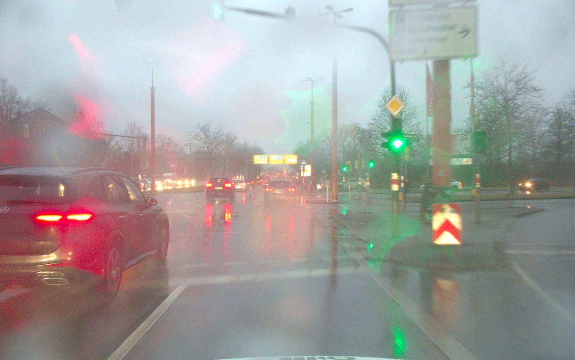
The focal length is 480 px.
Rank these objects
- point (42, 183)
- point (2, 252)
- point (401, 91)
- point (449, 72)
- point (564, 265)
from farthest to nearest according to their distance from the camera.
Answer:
point (401, 91) → point (449, 72) → point (564, 265) → point (42, 183) → point (2, 252)

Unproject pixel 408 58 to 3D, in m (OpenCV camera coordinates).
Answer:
(2.69, -2.60, 11.14)

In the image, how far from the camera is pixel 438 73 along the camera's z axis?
11.3 metres

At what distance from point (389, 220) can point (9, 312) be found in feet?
22.6

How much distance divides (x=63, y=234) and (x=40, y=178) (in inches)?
22.7

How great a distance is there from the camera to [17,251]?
4677mm

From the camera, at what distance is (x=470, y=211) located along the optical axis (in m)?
9.37

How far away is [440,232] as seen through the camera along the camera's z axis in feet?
30.9

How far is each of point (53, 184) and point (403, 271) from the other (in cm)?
667

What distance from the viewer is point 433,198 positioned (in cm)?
955

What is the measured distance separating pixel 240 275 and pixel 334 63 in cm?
586

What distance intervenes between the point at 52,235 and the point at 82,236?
0.99 feet

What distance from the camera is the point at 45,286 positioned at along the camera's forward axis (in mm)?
4672

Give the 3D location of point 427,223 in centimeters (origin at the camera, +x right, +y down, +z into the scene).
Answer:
(325, 107, 1161)

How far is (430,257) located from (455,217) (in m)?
0.88

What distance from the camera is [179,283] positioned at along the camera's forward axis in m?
7.14

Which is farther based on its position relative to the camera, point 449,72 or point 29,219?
point 449,72

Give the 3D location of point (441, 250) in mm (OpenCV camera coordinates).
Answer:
(3545, 1644, 11469)

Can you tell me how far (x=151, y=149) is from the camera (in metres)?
44.4

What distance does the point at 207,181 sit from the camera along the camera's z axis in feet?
104

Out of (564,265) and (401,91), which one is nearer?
(564,265)

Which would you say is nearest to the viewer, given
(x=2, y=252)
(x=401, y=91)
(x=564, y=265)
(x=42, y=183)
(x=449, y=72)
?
(x=2, y=252)
